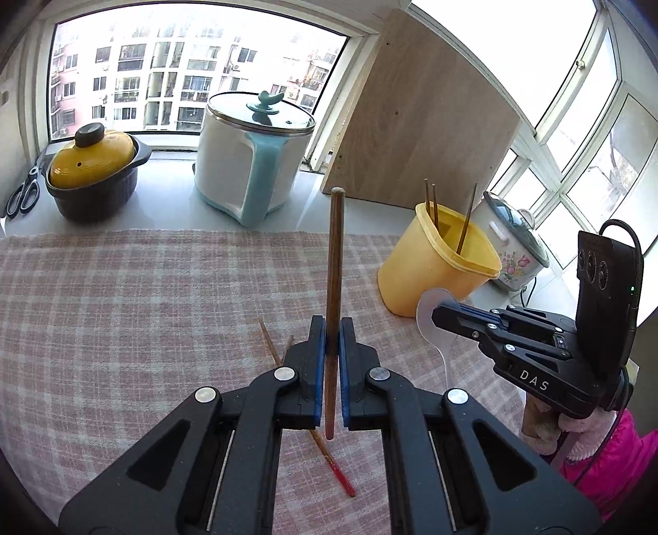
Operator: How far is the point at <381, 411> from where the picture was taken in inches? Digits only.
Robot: 2.6
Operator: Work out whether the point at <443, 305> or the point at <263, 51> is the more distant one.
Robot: point at <263, 51>
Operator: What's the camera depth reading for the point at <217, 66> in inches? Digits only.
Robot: 13.4
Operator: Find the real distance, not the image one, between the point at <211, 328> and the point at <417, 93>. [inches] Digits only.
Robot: 20.8
